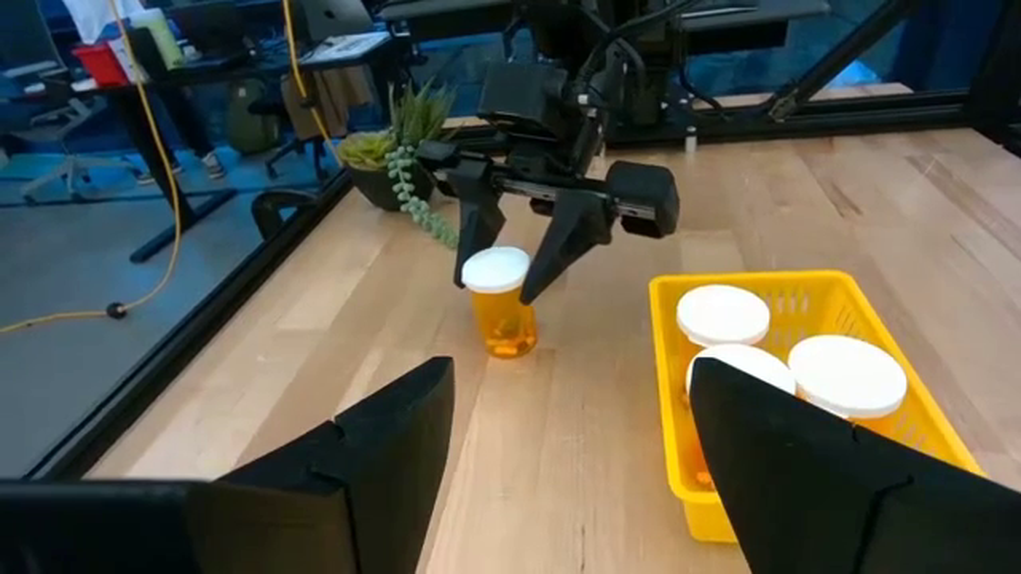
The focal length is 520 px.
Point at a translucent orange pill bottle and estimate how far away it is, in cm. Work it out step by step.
Position in the image: (495, 270)
Endpoints: (493, 247), (504, 358)
Size in pixels = sqrt((504 - 493)^2 + (358 - 247)^2) = 112 px
Actual size: about 7.9 cm
Depth = focal length * actual size / size in pixels = 520 * 7.9 / 112 = 36.7 cm
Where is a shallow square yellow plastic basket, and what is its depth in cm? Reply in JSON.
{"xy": [817, 300], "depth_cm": 30.9}
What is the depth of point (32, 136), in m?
3.42
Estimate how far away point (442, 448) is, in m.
0.09
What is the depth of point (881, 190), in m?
0.49
